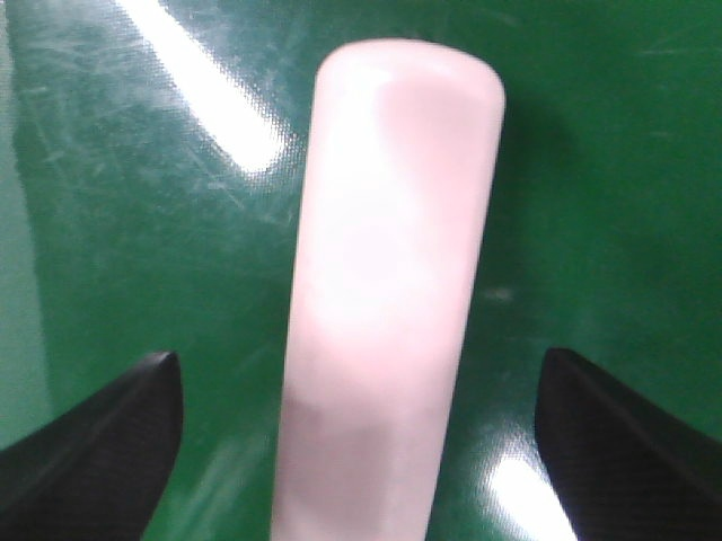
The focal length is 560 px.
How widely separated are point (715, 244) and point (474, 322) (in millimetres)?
75

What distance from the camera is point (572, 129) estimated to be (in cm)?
16.2

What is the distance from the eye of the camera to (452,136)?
4.28 inches

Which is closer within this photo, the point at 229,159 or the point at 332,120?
the point at 332,120

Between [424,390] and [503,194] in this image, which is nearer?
[424,390]

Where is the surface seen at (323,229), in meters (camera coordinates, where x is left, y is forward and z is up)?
(0.008, 0.118, 0.005)

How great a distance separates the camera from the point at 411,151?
0.356ft

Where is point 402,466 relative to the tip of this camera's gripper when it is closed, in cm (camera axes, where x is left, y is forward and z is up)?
(-1.0, 0.7, -1.9)

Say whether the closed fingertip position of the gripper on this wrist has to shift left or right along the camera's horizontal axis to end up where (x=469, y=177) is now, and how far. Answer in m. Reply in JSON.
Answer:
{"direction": "right", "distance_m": 0.022}

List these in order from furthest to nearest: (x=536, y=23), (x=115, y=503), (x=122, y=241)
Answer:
1. (x=122, y=241)
2. (x=536, y=23)
3. (x=115, y=503)

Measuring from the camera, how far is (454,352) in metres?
0.13

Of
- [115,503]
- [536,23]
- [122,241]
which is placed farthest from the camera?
[122,241]

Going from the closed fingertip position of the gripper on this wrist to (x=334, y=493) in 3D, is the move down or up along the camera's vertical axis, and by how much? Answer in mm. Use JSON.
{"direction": "down", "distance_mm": 25}

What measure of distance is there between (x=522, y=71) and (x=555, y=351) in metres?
0.09

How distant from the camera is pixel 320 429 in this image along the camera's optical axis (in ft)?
0.41

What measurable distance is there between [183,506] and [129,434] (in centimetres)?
9.9

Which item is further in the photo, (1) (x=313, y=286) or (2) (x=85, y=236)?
(2) (x=85, y=236)

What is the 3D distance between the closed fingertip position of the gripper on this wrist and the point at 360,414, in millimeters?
6

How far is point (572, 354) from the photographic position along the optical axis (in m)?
0.11

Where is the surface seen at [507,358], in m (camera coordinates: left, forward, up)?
(-0.048, 0.181, -0.034)

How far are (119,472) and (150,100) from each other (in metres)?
0.12

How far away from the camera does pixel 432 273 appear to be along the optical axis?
0.11 m

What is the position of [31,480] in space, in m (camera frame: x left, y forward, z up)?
(0.042, 0.071, -0.029)

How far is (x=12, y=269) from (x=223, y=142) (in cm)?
8.7

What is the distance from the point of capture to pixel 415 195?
4.33 inches

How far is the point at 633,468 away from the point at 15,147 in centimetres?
18.9

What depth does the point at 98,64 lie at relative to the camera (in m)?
0.17
